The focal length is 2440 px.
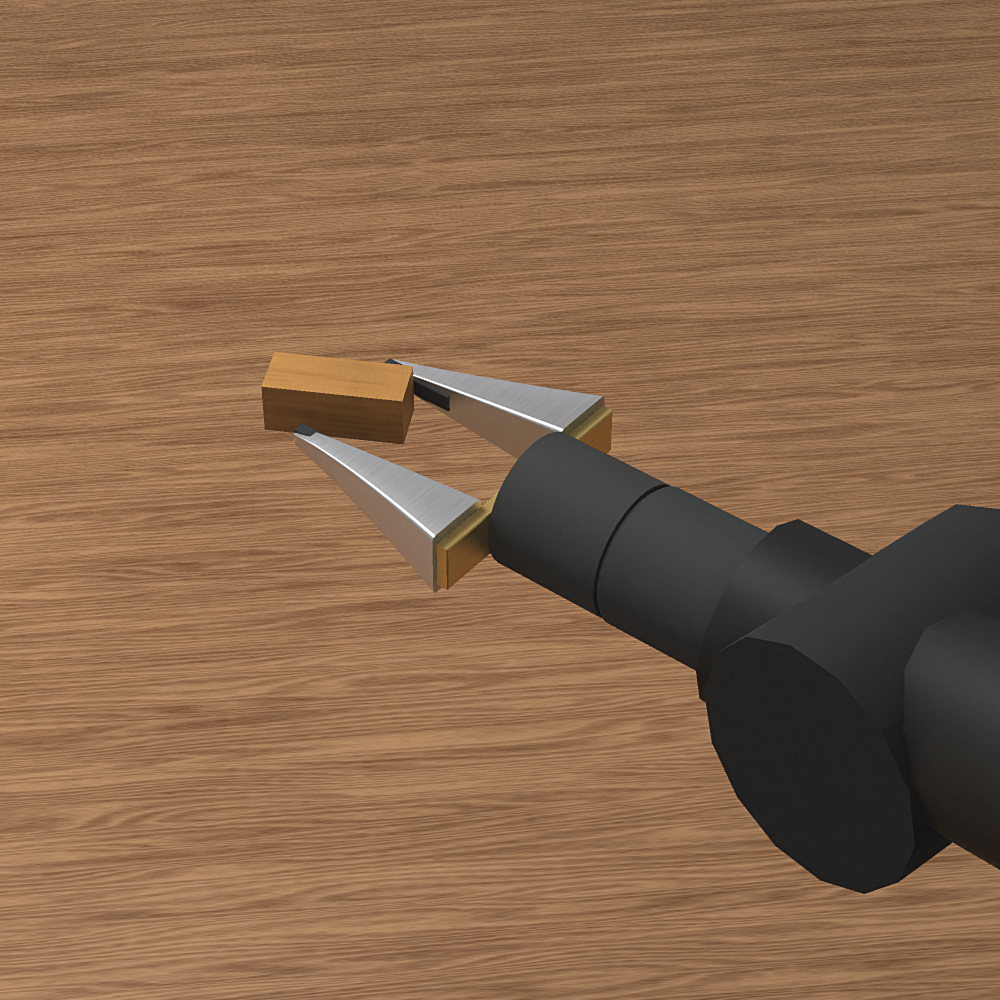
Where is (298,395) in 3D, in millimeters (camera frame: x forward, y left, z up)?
(1033, 85, 44)

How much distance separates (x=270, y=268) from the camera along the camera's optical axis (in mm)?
2813

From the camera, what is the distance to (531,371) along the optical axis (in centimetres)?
263.8

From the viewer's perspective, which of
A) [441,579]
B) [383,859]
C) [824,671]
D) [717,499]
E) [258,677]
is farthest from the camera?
[717,499]

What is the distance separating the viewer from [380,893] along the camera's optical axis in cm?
205.1

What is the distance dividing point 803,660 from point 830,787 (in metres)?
0.05

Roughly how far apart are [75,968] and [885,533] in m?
0.91

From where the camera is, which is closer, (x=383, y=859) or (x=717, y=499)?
(x=383, y=859)

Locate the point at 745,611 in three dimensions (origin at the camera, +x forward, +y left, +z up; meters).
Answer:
(0.907, -0.091, -0.041)

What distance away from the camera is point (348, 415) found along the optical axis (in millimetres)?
1036

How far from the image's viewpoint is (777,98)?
3.09 metres

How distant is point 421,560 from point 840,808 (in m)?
0.20

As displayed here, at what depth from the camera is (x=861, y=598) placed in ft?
2.89

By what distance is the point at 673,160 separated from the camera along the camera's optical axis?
297.8 centimetres

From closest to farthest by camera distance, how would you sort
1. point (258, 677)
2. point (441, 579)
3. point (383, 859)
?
point (441, 579) < point (383, 859) < point (258, 677)

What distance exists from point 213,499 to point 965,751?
172.7 centimetres

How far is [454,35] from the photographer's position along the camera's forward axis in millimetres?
3247

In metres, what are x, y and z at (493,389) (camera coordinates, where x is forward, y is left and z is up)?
(1.035, 0.003, 0.047)

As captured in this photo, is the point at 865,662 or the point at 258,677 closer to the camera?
the point at 865,662

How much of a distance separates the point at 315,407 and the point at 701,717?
4.015 ft

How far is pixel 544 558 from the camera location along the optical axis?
96.4cm

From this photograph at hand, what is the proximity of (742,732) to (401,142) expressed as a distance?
2.20 metres

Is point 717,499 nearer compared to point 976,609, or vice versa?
point 976,609
